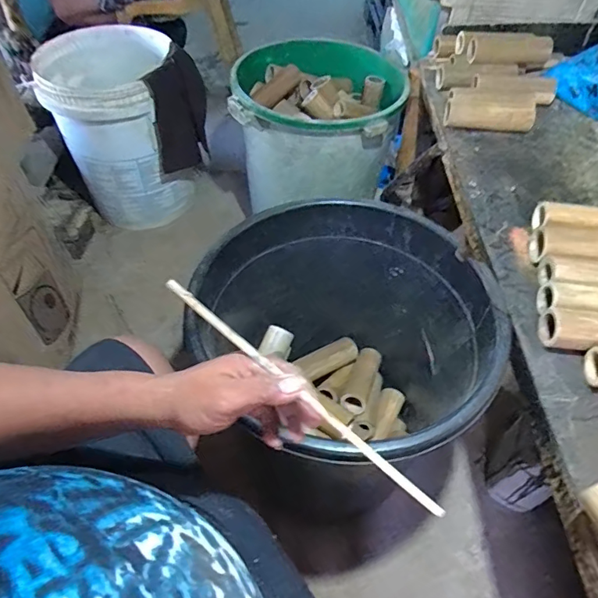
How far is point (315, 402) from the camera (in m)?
0.373
